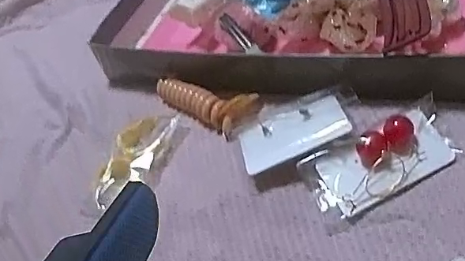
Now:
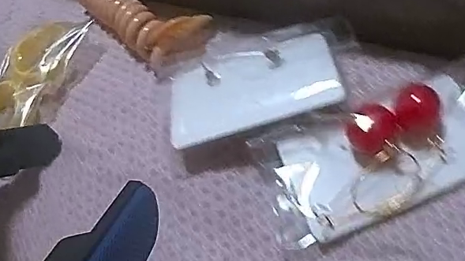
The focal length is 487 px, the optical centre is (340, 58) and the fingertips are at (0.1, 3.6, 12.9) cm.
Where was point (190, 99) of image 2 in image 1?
[254, 146]
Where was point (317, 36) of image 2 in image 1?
[331, 97]
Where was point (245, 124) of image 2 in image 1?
[291, 155]
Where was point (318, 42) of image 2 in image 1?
[332, 100]
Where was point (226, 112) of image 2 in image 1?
[278, 150]
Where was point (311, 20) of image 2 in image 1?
[325, 87]
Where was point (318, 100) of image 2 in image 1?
[337, 133]
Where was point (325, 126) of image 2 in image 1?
[343, 149]
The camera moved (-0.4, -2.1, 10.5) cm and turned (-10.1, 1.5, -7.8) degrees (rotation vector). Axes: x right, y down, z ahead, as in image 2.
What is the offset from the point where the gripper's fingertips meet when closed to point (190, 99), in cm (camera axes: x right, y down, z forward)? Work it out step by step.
Same point in image 1: (254, 146)
Lens distortion: small
Without the rotation = (254, 146) rotated by (10.1, -1.5, 7.8) degrees = (237, 47)
Parallax in y = 47 − 99 = -52 px
Pixels from centre = 47 − 58 = -11 px
Depth = (focal length × move down − pixels from centre × move ahead) ÷ parallax = (487 × (-2.1) − (-11) × 10.5) ÷ (-52) = (-1022.7 − (-115.5)) ÷ (-52) = -907.2 ÷ (-52) = 17.4 cm
Right of the camera = (x − centre x) × depth ÷ focal length = (190 − 340) × 17.4 ÷ 487 = -5.4 cm
Down from the camera = (y − centre y) × depth ÷ focal length = (99 − 58) × 17.4 ÷ 487 = 1.5 cm
Offset = (right, down, depth) − fingertips = (-5.4, 1.5, 17.4) − (0.1, 3.6, 12.9) = (-5.5, -2.1, 4.5) cm
Between the fingers? no
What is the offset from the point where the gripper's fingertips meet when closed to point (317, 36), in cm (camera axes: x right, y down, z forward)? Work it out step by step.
Same point in image 1: (331, 97)
Lens distortion: small
Without the rotation = (331, 97) rotated by (10.1, -1.5, 7.8) degrees = (319, 9)
Parallax in y = 9 − 36 = -27 px
Pixels from centre = 9 − 58 = -49 px
Depth = (focal length × move down − pixels from centre × move ahead) ÷ parallax = (487 × (-2.1) − (-49) × 10.5) ÷ (-27) = (-1022.7 − (-514.5)) ÷ (-27) = -508.2 ÷ (-27) = 18.8 cm
Right of the camera = (x − centre x) × depth ÷ focal length = (317 − 340) × 18.8 ÷ 487 = -0.9 cm
Down from the camera = (y − centre y) × depth ÷ focal length = (36 − 58) × 18.8 ÷ 487 = -0.8 cm
Offset = (right, down, depth) − fingertips = (-0.9, -0.8, 18.8) − (0.1, 3.6, 12.9) = (-1.0, -4.4, 5.9) cm
Between the fingers? no
